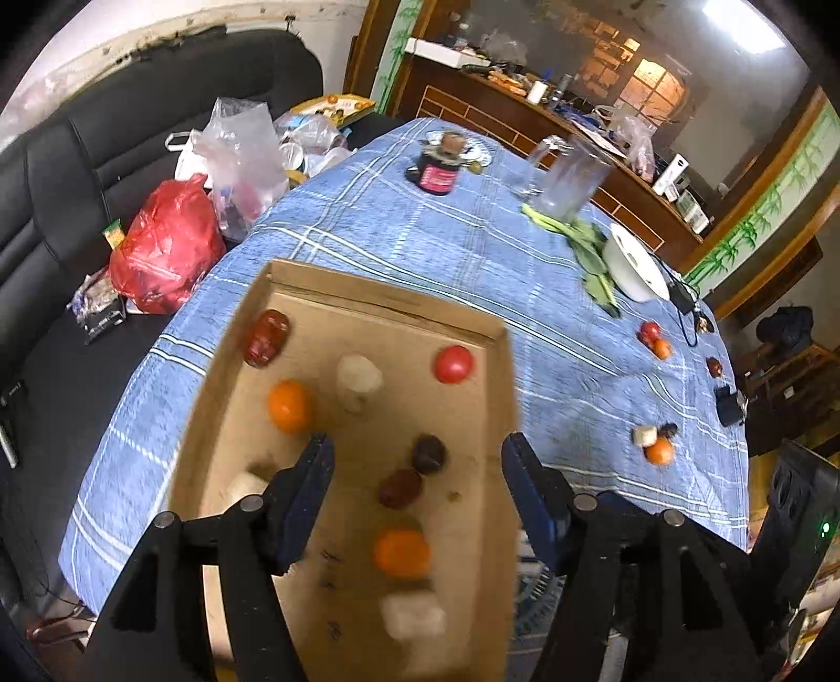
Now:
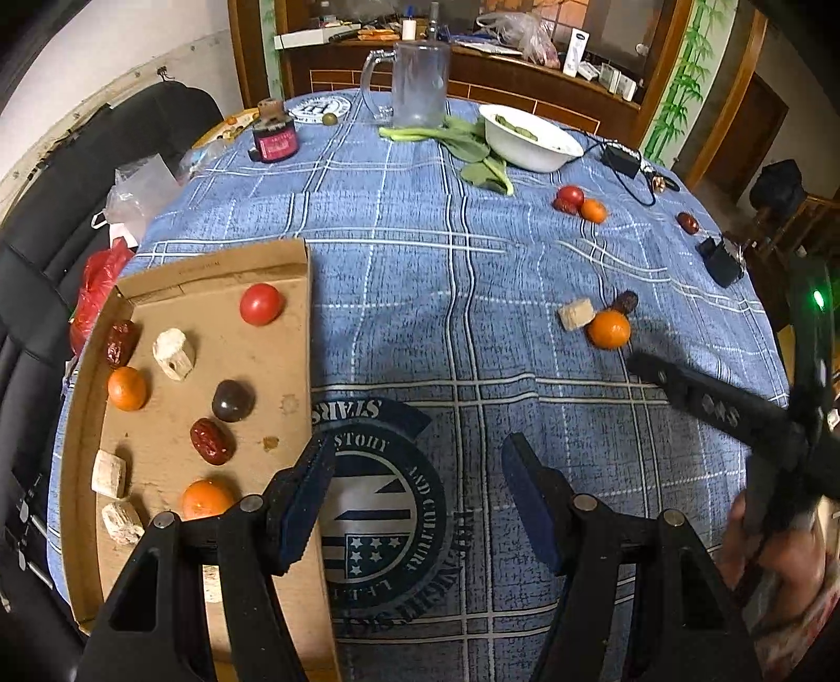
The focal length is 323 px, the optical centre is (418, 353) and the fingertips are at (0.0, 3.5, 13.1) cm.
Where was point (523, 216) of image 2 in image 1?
[622, 342]
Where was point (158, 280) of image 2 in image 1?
[330, 284]
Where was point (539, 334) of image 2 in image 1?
[621, 444]
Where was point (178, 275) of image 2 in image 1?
[361, 292]
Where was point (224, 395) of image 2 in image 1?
[427, 449]
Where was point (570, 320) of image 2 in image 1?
[640, 439]
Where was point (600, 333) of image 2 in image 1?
[653, 452]
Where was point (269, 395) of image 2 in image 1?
[460, 456]
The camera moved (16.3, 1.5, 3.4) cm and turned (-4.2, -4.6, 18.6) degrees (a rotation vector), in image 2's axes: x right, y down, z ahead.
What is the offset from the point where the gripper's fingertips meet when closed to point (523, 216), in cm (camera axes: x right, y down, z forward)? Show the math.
In image 1: (622, 342)
Lens distortion: too large to triangulate
Estimated depth ≈ 30.2 cm
Right of the camera ≈ 10.9 cm
Down from the camera ≈ -14.3 cm
Offset = (right, down, depth) − fingertips = (10.9, -14.3, 30.2) − (0.0, 3.5, 13.1) = (10.9, -17.8, 17.1) cm
Would the fingertips close on that exact spot? no
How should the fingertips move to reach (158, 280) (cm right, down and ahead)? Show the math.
In image 1: (330, 284)
Lens distortion: too large to triangulate
Estimated depth ≈ 20.7 cm
Right of the camera ≈ -22.5 cm
Down from the camera ≈ -6.3 cm
Offset = (right, down, depth) − fingertips = (-22.5, -6.3, 20.7) − (0.0, 3.5, 13.1) = (-22.5, -9.8, 7.6) cm
Would the fingertips close on that exact spot? no
